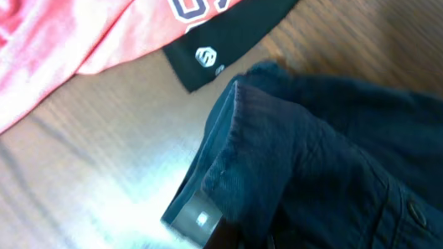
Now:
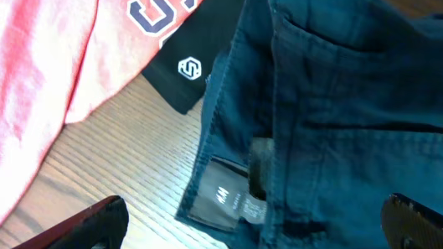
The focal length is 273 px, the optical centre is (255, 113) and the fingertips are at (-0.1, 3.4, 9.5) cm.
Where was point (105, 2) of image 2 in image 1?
out of view
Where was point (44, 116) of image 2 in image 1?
[62, 59]
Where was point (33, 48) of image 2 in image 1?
[77, 0]
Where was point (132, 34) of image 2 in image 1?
[166, 15]
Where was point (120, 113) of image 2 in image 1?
[130, 78]
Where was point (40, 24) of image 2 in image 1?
out of view
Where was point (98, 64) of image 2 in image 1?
[128, 29]
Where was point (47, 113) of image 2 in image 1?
[65, 58]
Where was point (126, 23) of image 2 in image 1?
[164, 4]
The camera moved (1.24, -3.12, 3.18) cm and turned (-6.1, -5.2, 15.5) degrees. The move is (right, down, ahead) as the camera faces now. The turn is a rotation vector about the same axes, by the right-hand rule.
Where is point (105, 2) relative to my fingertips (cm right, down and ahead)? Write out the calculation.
Same point in image 1: out of view, so can't triangulate
Depth by eye ≈ 19.9 cm
Right of the camera = (x - centre x) × depth / focal length = (105 - 255) × 19.9 / 273 = -10.9 cm
Down from the camera = (y - centre y) × depth / focal length = (2 - 113) × 19.9 / 273 = -8.1 cm
From the fingertips = (right, down, depth) - fingertips = (-10.9, -8.1, 19.9) - (-0.1, 3.4, 9.5) = (-10.8, -11.5, 10.4) cm
Between the fingers? no
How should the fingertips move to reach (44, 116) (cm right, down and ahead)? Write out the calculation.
Same point in image 1: (62, 59)
Lens distortion: small
Corrected for the turn = (62, 59) rotated by (6.1, 5.2, -15.5) degrees = (83, 81)
Shift in x = 83 - 44 = 39 px
Pixels from centre = 83 - 255 = -172 px
Depth = (focal length × move right - pixels from centre × move ahead) / shift = (273 × 1.24 - (-172) × 3.18) / 39 = (338.52 - (-546.96)) / 39 = 885.48 / 39 = 22.7 cm
Right of the camera ≈ -17.8 cm
Down from the camera ≈ 0.2 cm
From the fingertips = (right, down, depth) - fingertips = (-17.8, 0.2, 22.7) - (-0.1, 3.4, 9.5) = (-17.7, -3.2, 13.2) cm
Between the fingers? no
